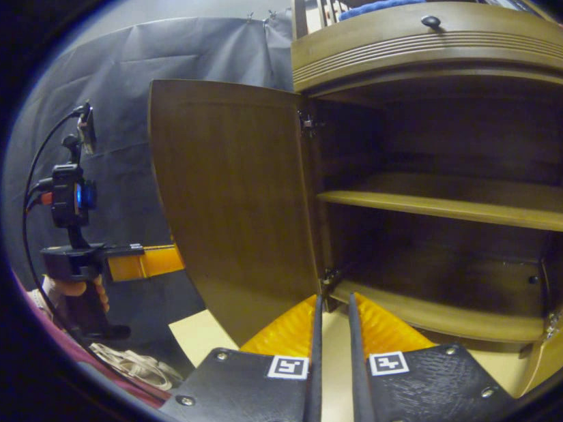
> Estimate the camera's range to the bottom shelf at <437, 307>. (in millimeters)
352 millimetres
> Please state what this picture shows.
The picture shows a gripper with two fingers in front of an open, empty wooden cabinet, with another handheld device visible on the left.
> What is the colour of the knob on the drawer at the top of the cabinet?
Black.
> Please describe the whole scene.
A brown wooden piece of furniture stands with its doors open, revealing empty shelf space beneath a drawer. In the foreground are the two fingers of a gripper bearing black-and-white square markers, and on the left a hand holds another device with an orange part. Dark sheeting hangs in the background.
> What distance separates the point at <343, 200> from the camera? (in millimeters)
388 millimetres
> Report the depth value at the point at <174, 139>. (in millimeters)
226 millimetres
